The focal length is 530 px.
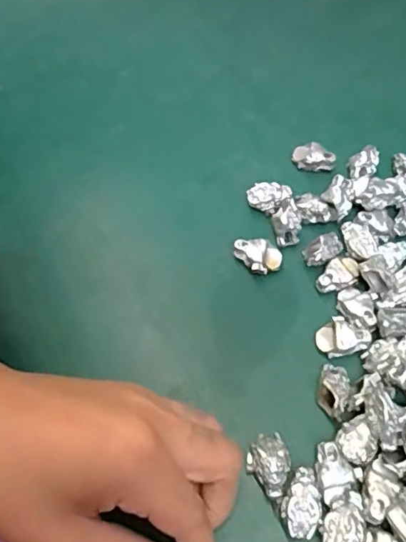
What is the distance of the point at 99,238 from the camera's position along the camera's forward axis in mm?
311

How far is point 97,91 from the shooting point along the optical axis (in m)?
0.362

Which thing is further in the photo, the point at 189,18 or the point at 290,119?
the point at 189,18

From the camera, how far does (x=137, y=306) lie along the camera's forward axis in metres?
0.291

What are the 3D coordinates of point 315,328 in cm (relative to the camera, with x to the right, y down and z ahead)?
(5.7, 2.8, 27.1)

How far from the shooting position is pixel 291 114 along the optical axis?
0.348 metres

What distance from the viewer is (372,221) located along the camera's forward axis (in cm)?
28.7

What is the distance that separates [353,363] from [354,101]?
18.5cm

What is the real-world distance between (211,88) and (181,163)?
0.226 feet

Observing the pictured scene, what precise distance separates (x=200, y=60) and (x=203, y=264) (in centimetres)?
16.5

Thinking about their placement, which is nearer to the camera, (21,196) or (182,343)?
(182,343)

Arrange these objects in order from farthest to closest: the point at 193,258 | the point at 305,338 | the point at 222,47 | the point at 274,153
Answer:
the point at 222,47, the point at 274,153, the point at 193,258, the point at 305,338

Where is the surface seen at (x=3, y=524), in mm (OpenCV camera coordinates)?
(-64, 82, 192)

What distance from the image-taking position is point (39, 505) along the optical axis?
19.1cm

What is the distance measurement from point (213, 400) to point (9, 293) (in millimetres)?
123

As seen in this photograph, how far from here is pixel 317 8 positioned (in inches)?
15.20

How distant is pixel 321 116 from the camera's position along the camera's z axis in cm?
34.3

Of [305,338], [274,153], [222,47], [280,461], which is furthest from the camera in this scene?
[222,47]

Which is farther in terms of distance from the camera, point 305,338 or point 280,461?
point 305,338

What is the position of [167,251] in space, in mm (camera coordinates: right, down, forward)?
(-20, -12, 305)

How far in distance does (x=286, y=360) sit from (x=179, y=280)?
0.073m

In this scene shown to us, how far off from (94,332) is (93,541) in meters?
0.108

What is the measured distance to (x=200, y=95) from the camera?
1.168 feet
